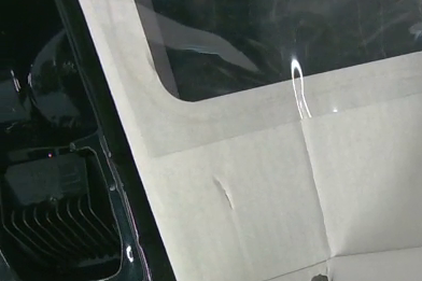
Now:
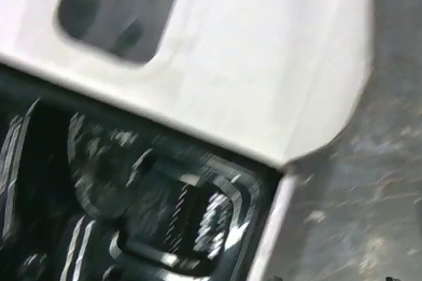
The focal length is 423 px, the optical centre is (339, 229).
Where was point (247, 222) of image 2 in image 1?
out of view
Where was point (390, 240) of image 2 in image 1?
out of view
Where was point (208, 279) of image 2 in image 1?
out of view
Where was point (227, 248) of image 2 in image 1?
out of view
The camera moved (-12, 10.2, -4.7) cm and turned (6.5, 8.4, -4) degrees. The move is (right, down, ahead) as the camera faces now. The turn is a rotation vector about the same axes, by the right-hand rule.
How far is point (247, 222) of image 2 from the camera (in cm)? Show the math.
Same point in image 1: out of view, so can't triangulate
Depth ≈ 21.0 cm
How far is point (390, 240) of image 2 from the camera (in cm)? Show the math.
Same point in image 1: out of view, so can't triangulate
Depth ≈ 26.6 cm
